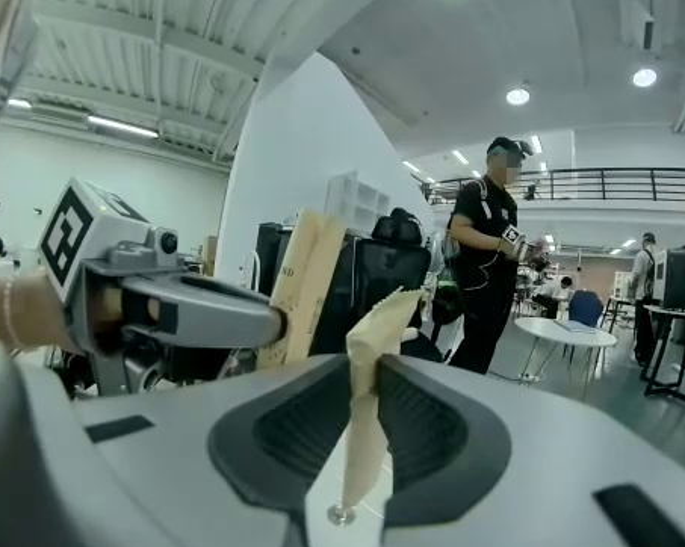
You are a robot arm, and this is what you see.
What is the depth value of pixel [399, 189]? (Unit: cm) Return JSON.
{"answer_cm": 383.2}
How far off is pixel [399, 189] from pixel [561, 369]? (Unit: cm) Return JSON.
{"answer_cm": 356.9}
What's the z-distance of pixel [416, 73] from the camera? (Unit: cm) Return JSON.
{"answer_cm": 398.8}
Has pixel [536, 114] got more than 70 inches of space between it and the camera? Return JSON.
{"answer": true}
